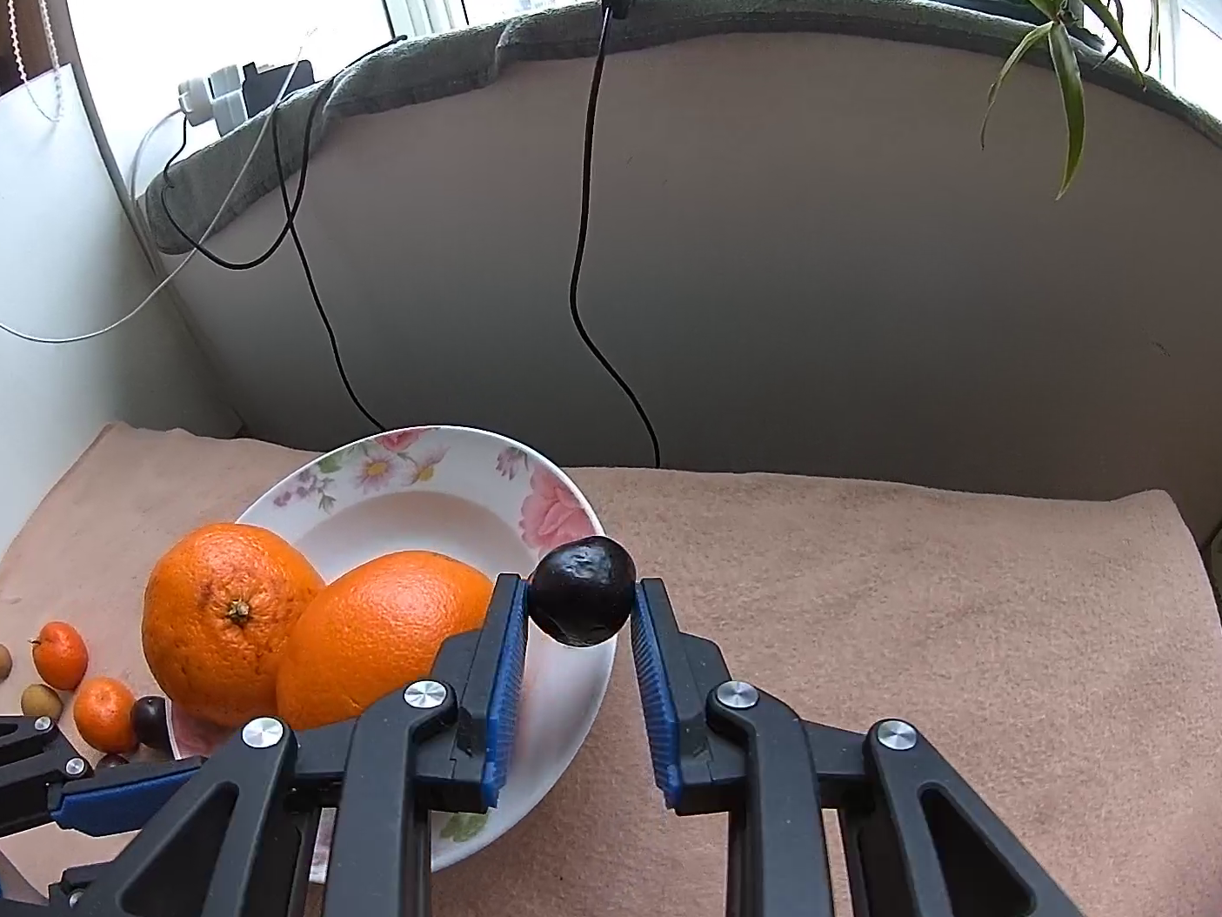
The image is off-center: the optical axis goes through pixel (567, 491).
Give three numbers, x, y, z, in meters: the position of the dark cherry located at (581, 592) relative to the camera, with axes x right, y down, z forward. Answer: (0.002, 0.028, 0.110)
